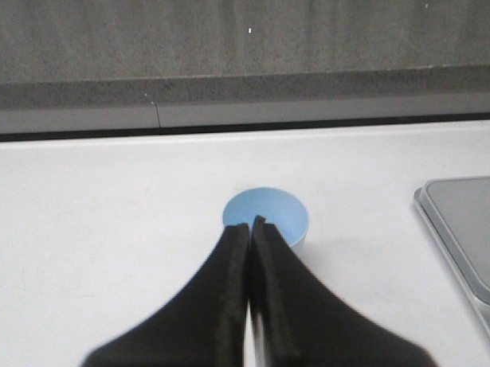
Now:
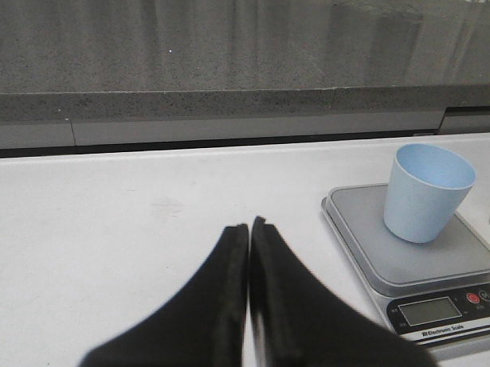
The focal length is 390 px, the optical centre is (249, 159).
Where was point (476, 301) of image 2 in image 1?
out of view
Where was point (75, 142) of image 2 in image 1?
[160, 124]
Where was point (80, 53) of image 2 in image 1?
[163, 36]
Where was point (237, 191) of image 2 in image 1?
[319, 178]
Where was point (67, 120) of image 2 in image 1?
[152, 104]
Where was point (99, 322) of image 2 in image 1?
hidden
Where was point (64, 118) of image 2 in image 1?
[150, 102]
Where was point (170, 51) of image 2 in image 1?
[249, 31]
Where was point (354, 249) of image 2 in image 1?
[454, 250]
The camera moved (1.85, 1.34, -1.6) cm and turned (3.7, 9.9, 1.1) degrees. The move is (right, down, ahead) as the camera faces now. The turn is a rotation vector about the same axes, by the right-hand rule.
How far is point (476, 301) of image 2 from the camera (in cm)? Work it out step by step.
Same point in image 1: out of view, so can't triangulate
Depth ≈ 37.4 cm
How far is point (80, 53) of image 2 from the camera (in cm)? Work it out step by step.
Same point in image 1: (163, 36)
Lens distortion: small
Without the rotation = (163, 36) rotated by (-3.7, -9.9, -1.1) degrees = (89, 60)
Shift in x = 89 − 80 = 9 px, too small to triangulate
Depth ≈ 61.5 cm
